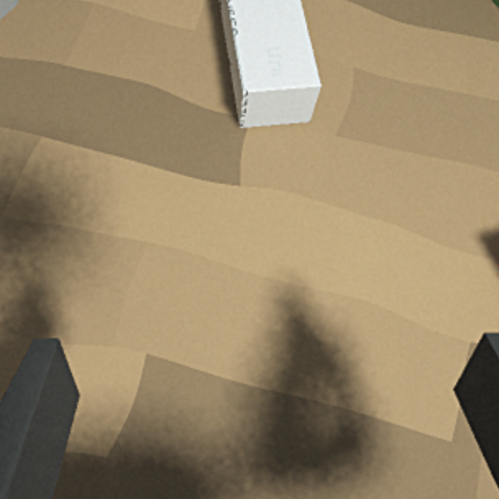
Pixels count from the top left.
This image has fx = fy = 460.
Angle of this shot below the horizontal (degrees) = 68
